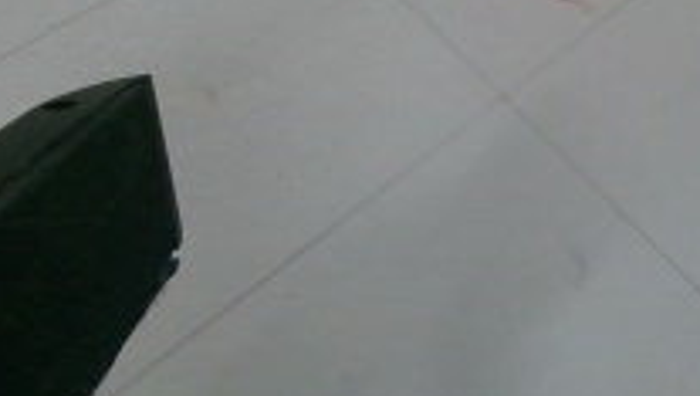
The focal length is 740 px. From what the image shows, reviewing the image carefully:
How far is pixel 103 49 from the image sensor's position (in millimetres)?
209

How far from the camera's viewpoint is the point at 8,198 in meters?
0.069

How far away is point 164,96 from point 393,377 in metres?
0.094

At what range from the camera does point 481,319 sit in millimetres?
175

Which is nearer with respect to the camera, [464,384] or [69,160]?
[69,160]

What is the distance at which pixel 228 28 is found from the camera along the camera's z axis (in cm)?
21.1

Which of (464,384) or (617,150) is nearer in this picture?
(464,384)

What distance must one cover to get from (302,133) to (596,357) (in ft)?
0.307

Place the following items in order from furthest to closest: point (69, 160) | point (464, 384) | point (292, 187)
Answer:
1. point (292, 187)
2. point (464, 384)
3. point (69, 160)

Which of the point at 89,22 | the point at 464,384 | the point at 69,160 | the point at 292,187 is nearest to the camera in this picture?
the point at 69,160

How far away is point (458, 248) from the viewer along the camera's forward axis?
0.599ft

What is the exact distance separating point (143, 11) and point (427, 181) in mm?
93

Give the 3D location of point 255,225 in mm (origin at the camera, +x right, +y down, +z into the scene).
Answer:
(-22, 7, 187)

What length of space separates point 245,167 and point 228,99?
0.021m

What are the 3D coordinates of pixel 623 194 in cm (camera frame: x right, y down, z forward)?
(7.3, -0.1, 18.7)

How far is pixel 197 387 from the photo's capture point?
172 mm

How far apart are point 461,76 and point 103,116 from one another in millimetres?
136

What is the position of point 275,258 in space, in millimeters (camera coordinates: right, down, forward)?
(-17, 15, 183)

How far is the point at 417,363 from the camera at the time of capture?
0.172 meters

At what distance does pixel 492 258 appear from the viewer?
0.181m

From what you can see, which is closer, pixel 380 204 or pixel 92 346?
pixel 92 346

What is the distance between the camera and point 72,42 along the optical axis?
21.0 centimetres

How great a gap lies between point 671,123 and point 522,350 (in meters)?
0.079
